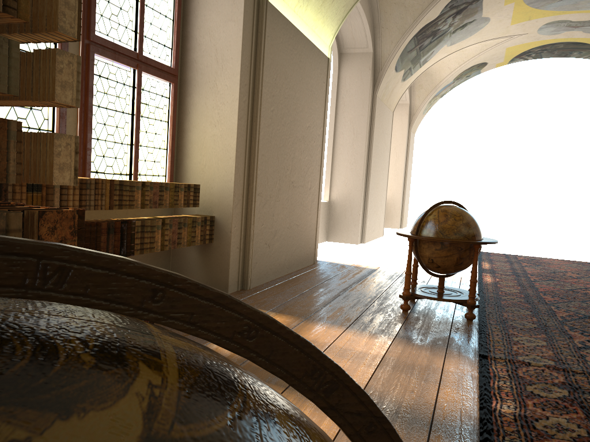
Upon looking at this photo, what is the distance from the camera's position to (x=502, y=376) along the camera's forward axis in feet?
14.0

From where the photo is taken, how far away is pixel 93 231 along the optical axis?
15.3 feet

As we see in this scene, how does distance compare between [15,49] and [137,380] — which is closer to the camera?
[137,380]

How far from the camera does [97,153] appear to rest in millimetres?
5523

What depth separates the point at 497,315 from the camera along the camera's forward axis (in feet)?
21.3

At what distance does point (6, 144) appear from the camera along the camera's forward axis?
93.1 inches

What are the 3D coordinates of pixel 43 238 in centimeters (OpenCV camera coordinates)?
(-127, 4, 257)

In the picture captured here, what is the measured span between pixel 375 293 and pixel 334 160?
291 inches

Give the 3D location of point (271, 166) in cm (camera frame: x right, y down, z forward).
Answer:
(-35, -97, 758)

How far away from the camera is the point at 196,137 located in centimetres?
684

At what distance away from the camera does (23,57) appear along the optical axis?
2.62 meters

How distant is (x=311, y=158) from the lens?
935cm

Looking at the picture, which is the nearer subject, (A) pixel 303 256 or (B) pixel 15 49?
(B) pixel 15 49

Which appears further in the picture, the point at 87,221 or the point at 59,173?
the point at 87,221

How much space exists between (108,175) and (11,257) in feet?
18.8

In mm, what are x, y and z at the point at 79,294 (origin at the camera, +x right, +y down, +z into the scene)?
(-155, 46, 368)

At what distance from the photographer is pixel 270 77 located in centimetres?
726

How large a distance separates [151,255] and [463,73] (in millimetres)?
17997

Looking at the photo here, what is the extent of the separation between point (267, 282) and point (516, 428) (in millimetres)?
4888

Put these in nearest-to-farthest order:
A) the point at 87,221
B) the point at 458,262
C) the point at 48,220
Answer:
the point at 48,220, the point at 87,221, the point at 458,262

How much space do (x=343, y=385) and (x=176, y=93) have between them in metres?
6.72

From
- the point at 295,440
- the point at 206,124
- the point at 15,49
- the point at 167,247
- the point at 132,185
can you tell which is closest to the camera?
the point at 295,440

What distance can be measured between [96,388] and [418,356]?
15.5ft
